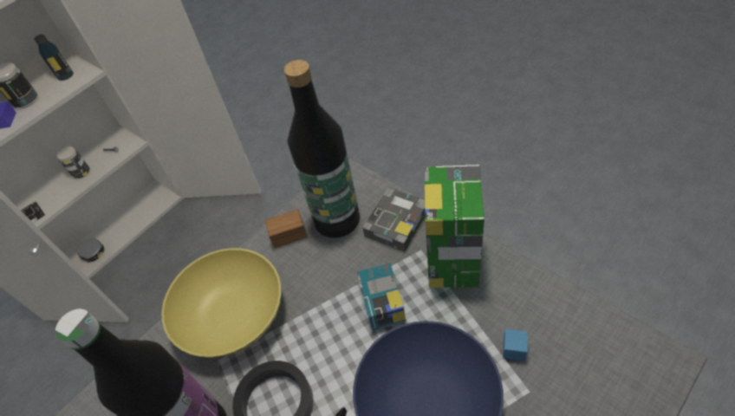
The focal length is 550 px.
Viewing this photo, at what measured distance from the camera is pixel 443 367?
2.317 ft

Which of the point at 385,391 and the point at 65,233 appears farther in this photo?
the point at 65,233

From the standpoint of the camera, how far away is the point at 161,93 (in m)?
1.706

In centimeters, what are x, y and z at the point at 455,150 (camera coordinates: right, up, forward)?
(33.9, 22.2, 210.9)

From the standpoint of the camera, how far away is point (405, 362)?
71.1 centimetres

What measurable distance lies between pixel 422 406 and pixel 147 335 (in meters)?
0.409

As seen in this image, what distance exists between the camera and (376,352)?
0.694m

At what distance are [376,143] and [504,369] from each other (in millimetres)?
1558

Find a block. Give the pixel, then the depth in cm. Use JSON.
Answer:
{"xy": [515, 344], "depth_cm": 69.2}

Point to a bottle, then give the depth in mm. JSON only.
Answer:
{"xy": [320, 158], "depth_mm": 720}

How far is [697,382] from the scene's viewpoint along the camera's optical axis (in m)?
1.482

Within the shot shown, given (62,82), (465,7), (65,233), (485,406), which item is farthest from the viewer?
(465,7)

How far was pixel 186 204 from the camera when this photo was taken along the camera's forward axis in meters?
2.098

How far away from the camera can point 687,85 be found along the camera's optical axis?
7.147ft

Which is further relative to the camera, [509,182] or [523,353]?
[509,182]

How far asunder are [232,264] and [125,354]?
0.313 m

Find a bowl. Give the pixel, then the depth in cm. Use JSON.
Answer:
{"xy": [221, 302], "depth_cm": 80.8}

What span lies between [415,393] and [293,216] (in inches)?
12.86

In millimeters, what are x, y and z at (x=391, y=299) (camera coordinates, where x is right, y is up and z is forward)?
(32, -123, 735)

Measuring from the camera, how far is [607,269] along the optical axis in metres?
1.721
